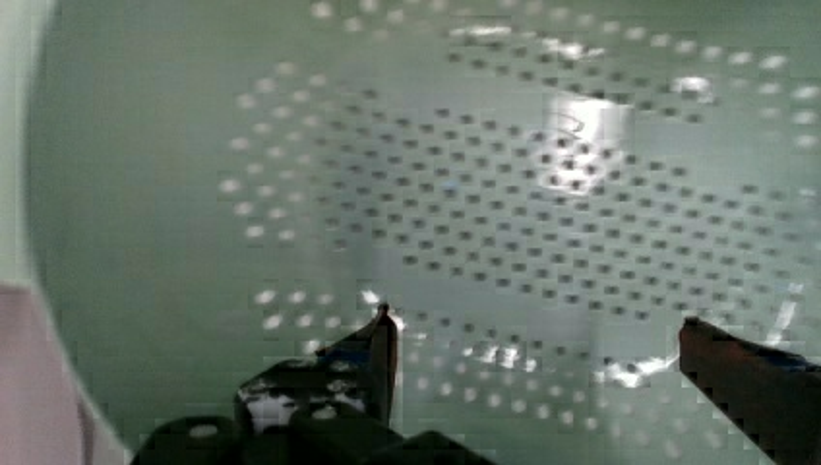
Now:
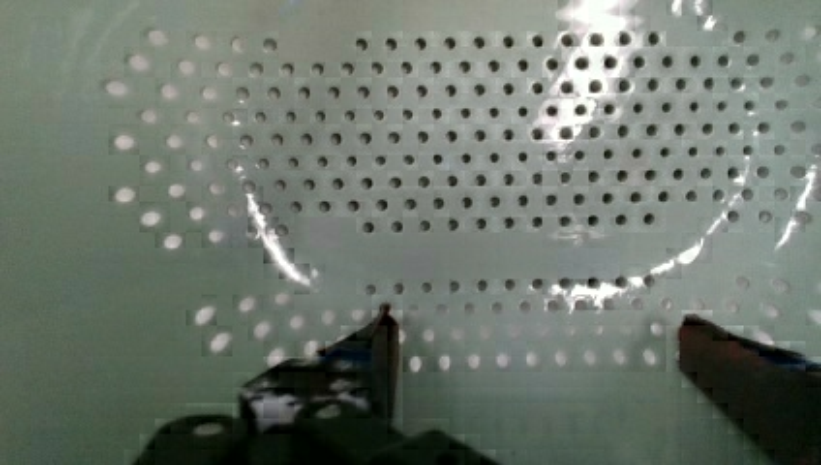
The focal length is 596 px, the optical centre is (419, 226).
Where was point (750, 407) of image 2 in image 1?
on the gripper
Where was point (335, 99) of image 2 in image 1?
out of view
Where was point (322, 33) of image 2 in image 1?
out of view
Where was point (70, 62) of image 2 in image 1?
out of view
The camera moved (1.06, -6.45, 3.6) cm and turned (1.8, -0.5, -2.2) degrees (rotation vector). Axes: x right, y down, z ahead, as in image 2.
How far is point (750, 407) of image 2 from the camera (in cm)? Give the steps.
In image 1: it moves with the camera, so can't triangulate
Depth by eye: about 13.7 cm
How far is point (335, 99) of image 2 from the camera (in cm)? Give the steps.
In image 1: out of view, so can't triangulate
Depth by eye: about 17.2 cm
